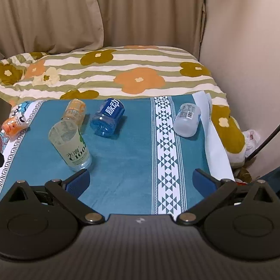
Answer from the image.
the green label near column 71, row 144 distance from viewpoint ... 10.9 in
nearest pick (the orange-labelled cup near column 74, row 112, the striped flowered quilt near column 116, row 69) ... the orange-labelled cup
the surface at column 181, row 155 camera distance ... 14.6 in
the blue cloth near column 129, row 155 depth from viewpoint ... 14.7 in
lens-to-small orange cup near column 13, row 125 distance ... 14.7 in
